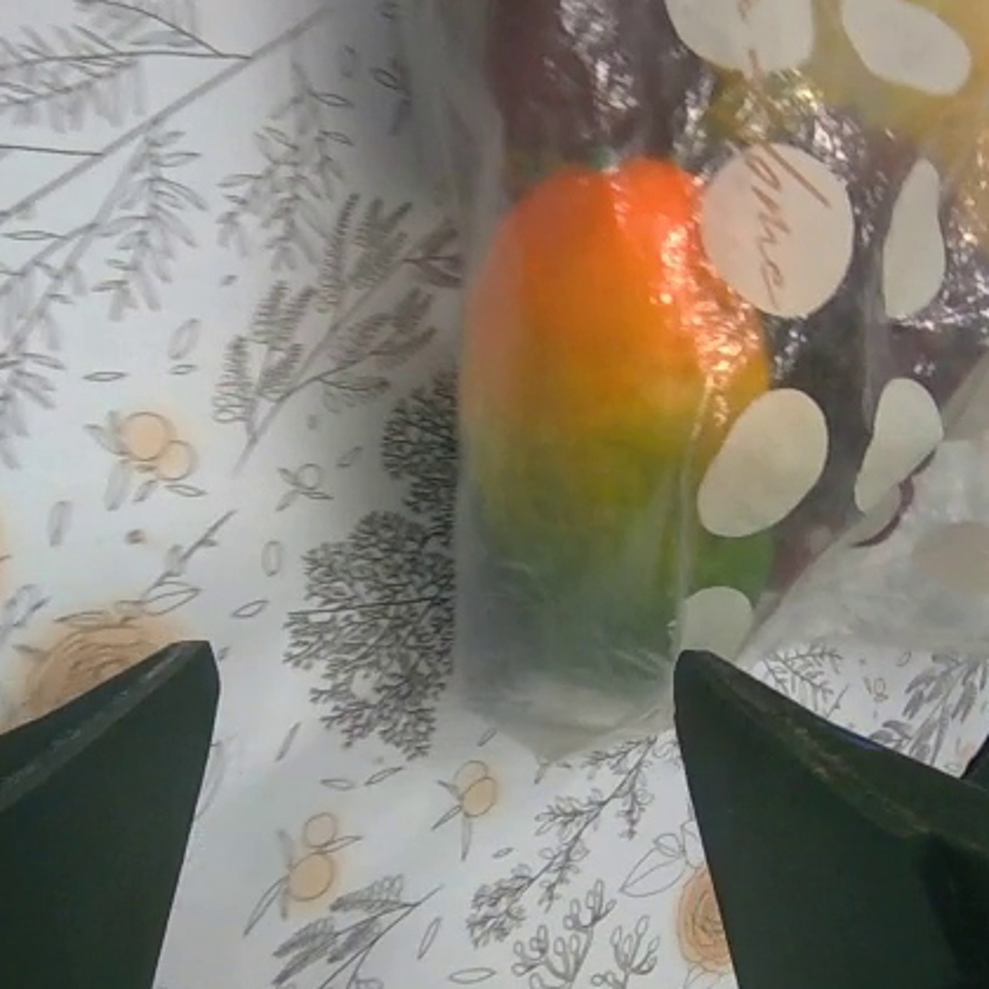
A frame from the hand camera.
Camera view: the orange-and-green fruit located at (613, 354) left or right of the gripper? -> Right
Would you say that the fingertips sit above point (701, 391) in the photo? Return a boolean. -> False
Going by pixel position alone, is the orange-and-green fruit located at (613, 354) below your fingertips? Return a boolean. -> False
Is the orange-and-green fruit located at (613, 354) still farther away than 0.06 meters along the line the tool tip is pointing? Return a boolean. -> False
